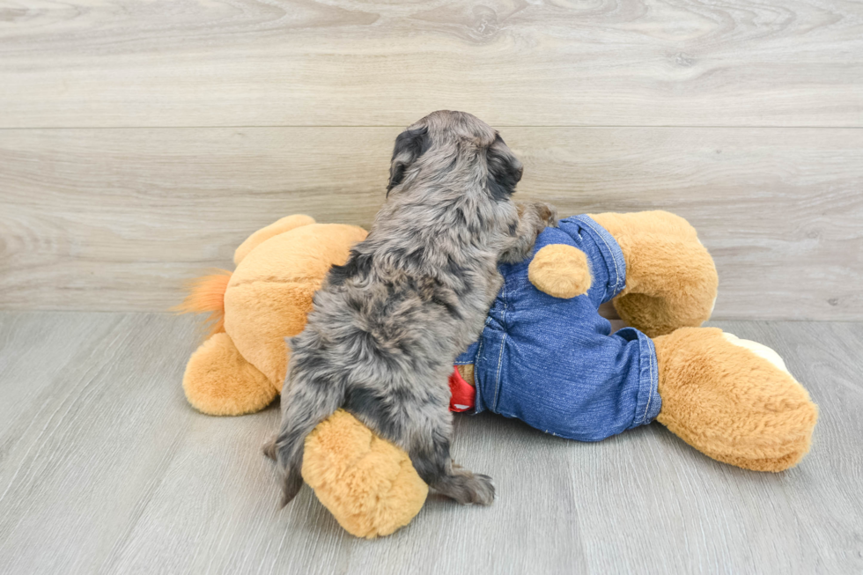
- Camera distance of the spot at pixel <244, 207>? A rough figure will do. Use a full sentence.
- The picture puts the spot at pixel <244, 207> at a depth of 71 cm.
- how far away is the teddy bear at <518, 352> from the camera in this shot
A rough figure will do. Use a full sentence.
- Measured from the camera, the teddy bear at <518, 352> is 56 cm away.
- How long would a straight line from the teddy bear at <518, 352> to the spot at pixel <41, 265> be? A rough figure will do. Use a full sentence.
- The real-world distance between the teddy bear at <518, 352> and the spot at pixel <41, 265> is approximately 48 cm.
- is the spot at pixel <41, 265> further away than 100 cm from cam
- Nope.
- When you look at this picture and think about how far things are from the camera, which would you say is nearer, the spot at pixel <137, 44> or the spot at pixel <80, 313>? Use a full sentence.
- For the spot at pixel <137, 44> versus the spot at pixel <80, 313>, closer to the camera is the spot at pixel <137, 44>.
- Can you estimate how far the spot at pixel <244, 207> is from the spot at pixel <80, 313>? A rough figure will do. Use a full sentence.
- The spot at pixel <244, 207> lies at a distance from the spot at pixel <80, 313> of about 22 cm.
